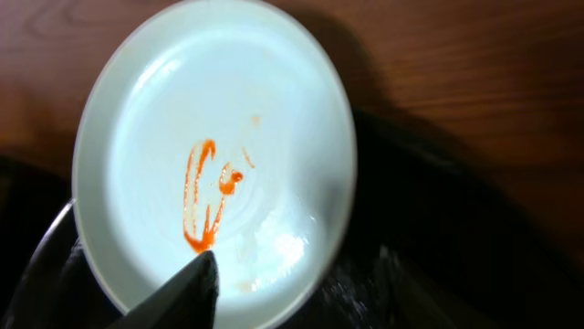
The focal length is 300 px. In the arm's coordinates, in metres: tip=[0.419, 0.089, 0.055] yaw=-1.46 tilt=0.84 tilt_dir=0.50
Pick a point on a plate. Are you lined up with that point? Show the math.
Plate: pixel (210, 137)
Spot straight below the gripper: (327, 271)
Error right in the picture ≈ -0.069 m
Error up in the picture ≈ 0.075 m
Picture right, in the arm's axes = (cos(yaw), sin(yaw)) = (cos(-1.46), sin(-1.46)) = (0.111, -0.994)
Picture up, in the arm's axes = (-sin(yaw), cos(yaw)) = (0.994, 0.111)
Move = error right × picture right + error up × picture up = -0.069 × (0.111, -0.994) + 0.075 × (0.994, 0.111) = (0.067, 0.077) m
Goal = tip + move = (0.419, 0.089) + (0.067, 0.077) = (0.486, 0.166) m
Length of the move = √(0.067² + 0.077²) = 0.102 m
Lined up (within 0.02 m)? 0.102 ≥ 0.02, so no
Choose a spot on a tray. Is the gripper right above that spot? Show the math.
Tray: pixel (457, 219)
Spot straight below the gripper: (327, 271)
Error right in the picture ≈ 0.057 m
Error up in the picture ≈ 0.022 m
Picture right, in the arm's axes = (cos(yaw), sin(yaw)) = (cos(-1.46), sin(-1.46)) = (0.111, -0.994)
Picture up, in the arm's axes = (-sin(yaw), cos(yaw)) = (0.994, 0.111)
Move = error right × picture right + error up × picture up = 0.057 × (0.111, -0.994) + 0.022 × (0.994, 0.111) = (0.028, -0.054) m
Goal = tip + move = (0.419, 0.089) + (0.028, -0.054) = (0.447, 0.035) m
Length of the move = √(0.028² + (-0.054)²) = 0.061 m
Lined up (within 0.02 m)? 0.061 ≥ 0.02, so no
